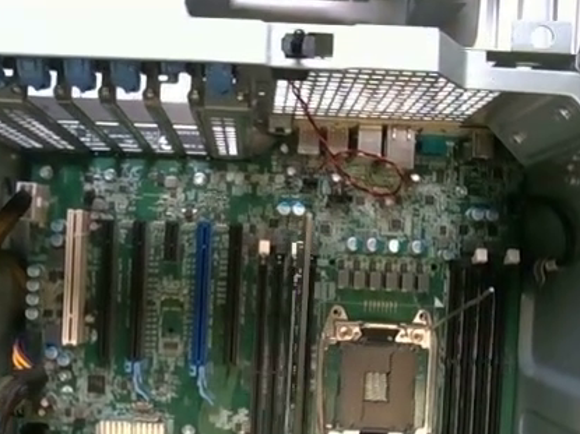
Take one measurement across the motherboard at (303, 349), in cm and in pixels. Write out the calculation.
True size ~ 30.5 cm
Endpoints: (44, 364), (515, 337)
Size in pixels = sqrt((515 - 44)**2 + (364 - 337)**2) = 472 px
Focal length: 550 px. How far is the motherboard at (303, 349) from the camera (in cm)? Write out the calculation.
Distance from the camera = focal length * true size / size in pixels = 550 * 30.5 / 472 = 35.5 cm
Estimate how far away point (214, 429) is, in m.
0.36
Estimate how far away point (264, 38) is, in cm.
20.7
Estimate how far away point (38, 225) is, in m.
0.36
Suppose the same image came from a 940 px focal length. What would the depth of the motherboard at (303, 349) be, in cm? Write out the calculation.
Distance from the camera = focal length * true size / size in pixels = 940 * 30.5 / 472 = 60.7 cm
